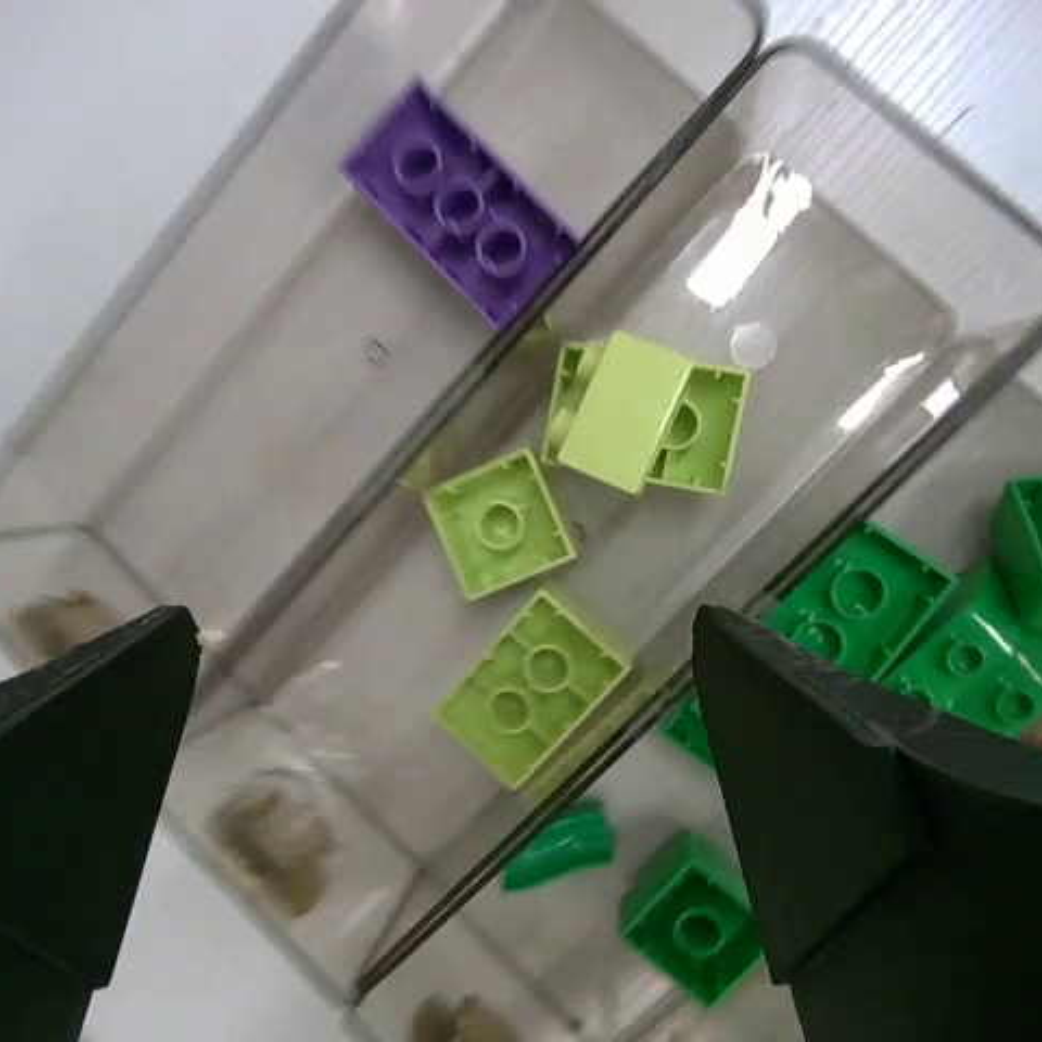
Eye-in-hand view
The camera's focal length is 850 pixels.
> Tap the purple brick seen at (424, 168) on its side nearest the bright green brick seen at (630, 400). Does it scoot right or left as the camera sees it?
Left
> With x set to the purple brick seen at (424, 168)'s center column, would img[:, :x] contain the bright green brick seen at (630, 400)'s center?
No
